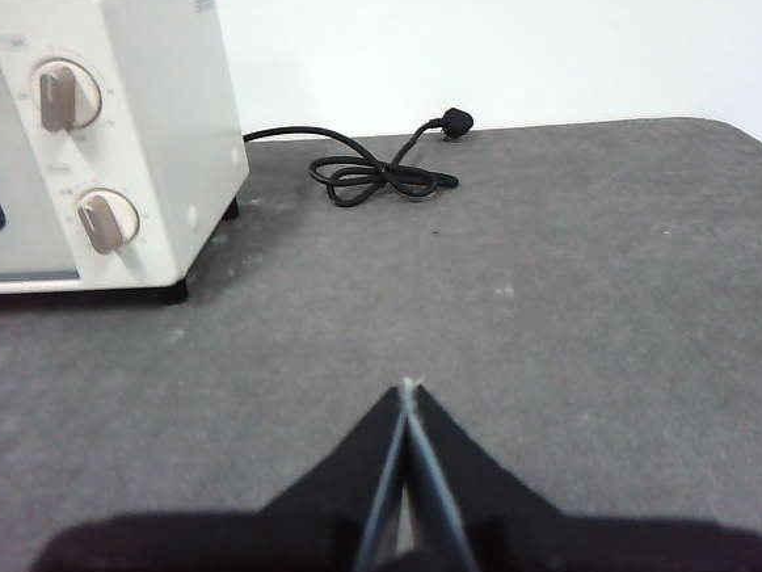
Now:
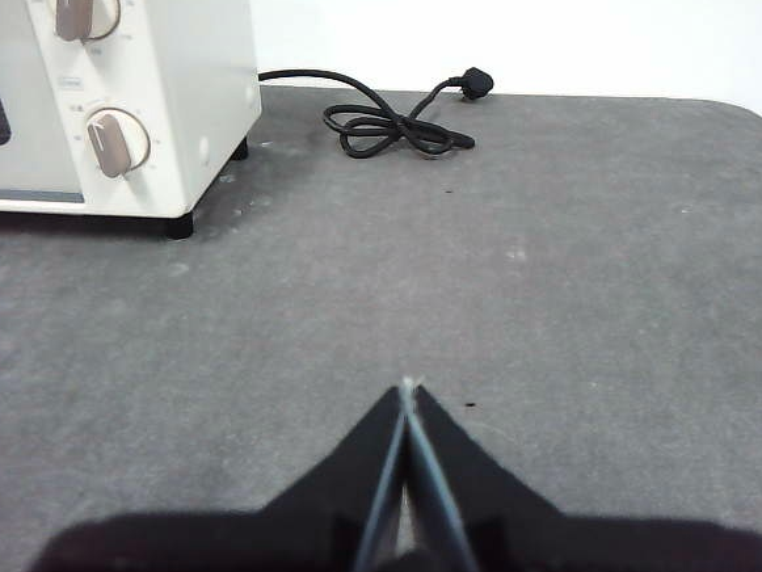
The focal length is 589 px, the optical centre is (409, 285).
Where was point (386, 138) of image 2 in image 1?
[371, 185]
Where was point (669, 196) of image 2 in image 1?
[651, 218]
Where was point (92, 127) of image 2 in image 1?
[82, 209]
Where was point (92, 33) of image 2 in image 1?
[76, 122]
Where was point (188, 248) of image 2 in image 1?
[183, 313]
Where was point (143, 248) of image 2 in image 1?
[140, 317]
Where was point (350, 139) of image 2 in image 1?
[337, 190]
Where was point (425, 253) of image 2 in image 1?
[414, 297]
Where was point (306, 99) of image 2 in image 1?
[293, 152]
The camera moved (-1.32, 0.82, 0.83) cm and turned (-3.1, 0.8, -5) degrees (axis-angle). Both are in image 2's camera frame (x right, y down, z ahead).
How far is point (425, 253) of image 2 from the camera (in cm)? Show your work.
In image 1: (414, 297)
Lens distortion: small
With the camera's turn undone = (414, 297) rotated by (3.1, -0.8, 5) degrees = (406, 265)
Shift in x = 406 - 425 = -19 px
Pixels from centre = 406 - 409 = -3 px
Depth = (focal length · move right - pixels from centre · move ahead) / shift = (589 · (-1.32) - (-3) · 0.83) / (-19) = (-777.48 - (-2.49)) / (-19) = -774.99 / (-19) = 40.8 cm
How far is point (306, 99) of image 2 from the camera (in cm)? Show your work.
In image 1: (293, 152)
Lens distortion: small
With the camera's turn undone = (293, 152) rotated by (3.1, -0.8, 5) degrees = (296, 107)
Shift in x = 296 - 306 = -10 px
Pixels from centre = 296 - 409 = -113 px
Depth = (focal length · move right - pixels from centre · move ahead) / shift = (589 · (-1.32) - (-113) · 0.83) / (-10) = (-777.48 - (-93.79)) / (-10) = -683.69 / (-10) = 68.4 cm
